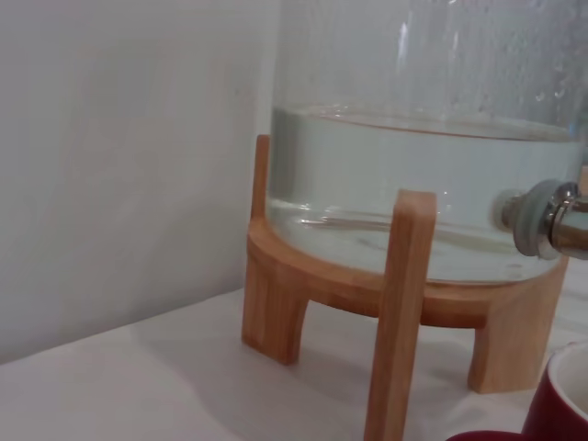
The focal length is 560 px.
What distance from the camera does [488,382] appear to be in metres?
0.343

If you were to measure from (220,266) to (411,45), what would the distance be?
267 millimetres

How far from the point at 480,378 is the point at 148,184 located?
0.247 meters

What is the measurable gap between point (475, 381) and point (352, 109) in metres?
0.199

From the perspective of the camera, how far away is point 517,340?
13.26 inches

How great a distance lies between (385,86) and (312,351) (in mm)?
200

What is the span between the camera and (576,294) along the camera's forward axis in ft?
1.686

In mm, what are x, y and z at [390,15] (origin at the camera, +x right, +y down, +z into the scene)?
(43, -87, 236)

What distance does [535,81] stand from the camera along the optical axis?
0.218 metres

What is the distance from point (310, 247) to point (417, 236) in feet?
0.247

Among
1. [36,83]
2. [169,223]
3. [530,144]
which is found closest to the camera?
[530,144]

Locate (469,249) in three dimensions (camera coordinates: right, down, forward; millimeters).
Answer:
(78, 11, 241)

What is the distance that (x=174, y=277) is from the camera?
0.422 m

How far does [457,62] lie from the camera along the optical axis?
0.225 metres

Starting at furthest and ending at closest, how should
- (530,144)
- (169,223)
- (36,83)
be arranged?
(169,223)
(36,83)
(530,144)

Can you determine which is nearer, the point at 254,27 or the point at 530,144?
the point at 530,144

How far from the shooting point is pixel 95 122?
0.339 meters

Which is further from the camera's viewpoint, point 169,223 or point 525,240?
point 169,223

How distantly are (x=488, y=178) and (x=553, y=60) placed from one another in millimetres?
51

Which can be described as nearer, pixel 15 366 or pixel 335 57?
pixel 335 57

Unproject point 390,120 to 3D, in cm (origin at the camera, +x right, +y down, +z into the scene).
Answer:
(4.4, -4.3, 23.7)

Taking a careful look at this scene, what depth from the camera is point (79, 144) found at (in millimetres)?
336

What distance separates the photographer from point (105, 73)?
334 mm
